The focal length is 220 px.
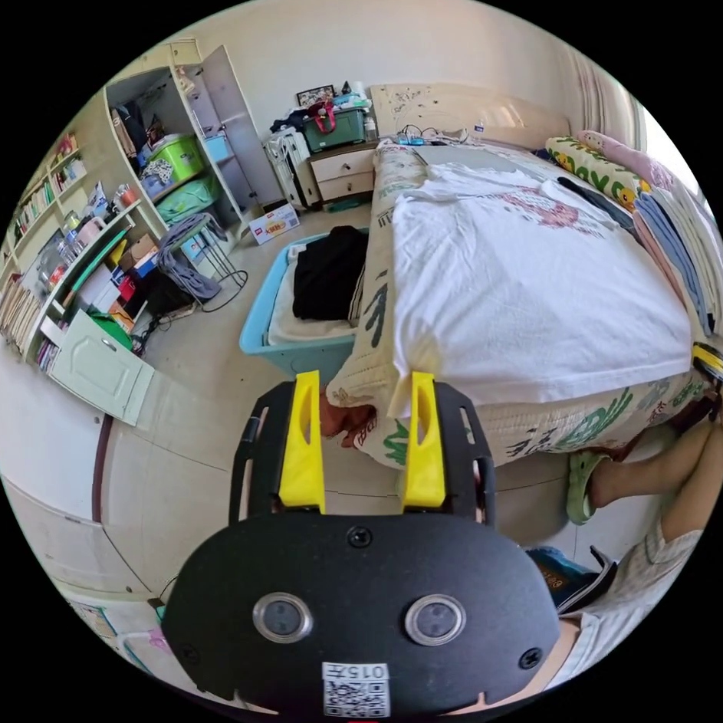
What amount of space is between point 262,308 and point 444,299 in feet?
2.202

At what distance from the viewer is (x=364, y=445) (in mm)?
382

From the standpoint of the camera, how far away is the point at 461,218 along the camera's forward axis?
28.3cm

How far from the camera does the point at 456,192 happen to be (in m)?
0.345

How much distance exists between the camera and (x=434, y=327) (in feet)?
0.634

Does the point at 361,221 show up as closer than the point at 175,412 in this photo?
No

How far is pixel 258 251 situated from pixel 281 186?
2.665 feet

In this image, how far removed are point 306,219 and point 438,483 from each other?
224.5cm

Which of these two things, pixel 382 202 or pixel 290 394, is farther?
pixel 382 202

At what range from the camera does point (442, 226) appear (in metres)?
0.282

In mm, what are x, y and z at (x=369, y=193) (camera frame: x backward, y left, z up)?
(-1563, -62, 1483)

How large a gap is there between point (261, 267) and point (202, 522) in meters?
1.601

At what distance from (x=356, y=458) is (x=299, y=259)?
75.1cm

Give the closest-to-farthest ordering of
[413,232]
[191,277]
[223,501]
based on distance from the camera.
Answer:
[413,232] < [223,501] < [191,277]

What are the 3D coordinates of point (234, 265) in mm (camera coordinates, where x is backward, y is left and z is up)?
(-1578, 1101, 838)

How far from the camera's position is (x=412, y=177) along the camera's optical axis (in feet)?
1.755

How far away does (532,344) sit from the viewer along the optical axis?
0.162 meters

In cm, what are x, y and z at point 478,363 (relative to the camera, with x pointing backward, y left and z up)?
(-17.3, -10.4, -0.1)

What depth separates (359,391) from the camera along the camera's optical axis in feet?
0.854

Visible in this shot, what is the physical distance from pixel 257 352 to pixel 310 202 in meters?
1.936

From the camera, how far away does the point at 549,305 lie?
0.549ft

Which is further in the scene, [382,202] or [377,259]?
[382,202]

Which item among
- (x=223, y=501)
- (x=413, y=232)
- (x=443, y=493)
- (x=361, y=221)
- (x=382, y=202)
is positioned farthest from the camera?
(x=361, y=221)
